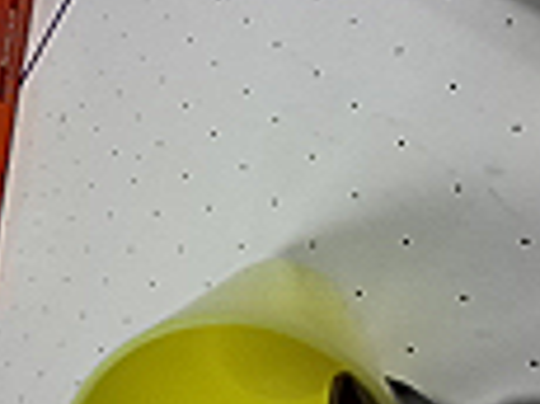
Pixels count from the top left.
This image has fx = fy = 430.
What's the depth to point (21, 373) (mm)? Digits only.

273

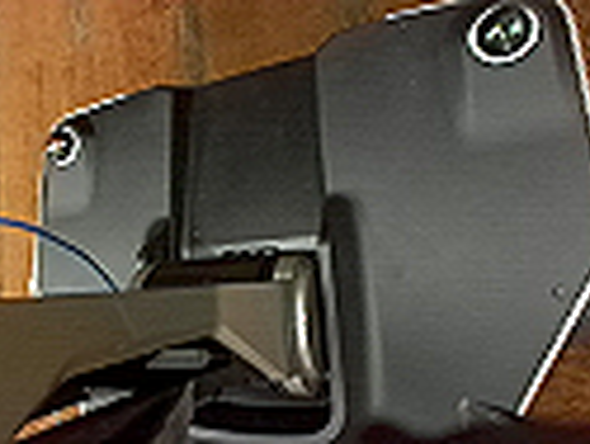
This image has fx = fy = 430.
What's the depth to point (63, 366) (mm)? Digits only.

159

